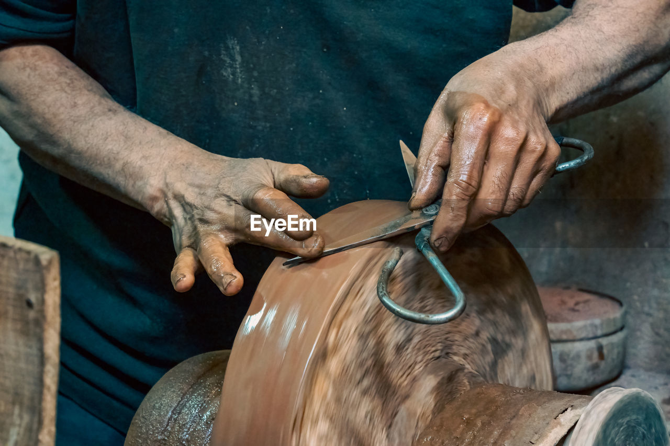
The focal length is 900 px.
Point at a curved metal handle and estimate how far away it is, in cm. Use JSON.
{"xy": [440, 271], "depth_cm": 68.4}
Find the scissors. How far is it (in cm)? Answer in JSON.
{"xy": [423, 241], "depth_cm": 71.4}
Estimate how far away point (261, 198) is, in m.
0.719
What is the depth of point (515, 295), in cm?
86.2
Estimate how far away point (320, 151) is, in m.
0.965
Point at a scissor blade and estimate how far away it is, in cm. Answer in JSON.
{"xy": [373, 234], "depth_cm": 70.8}
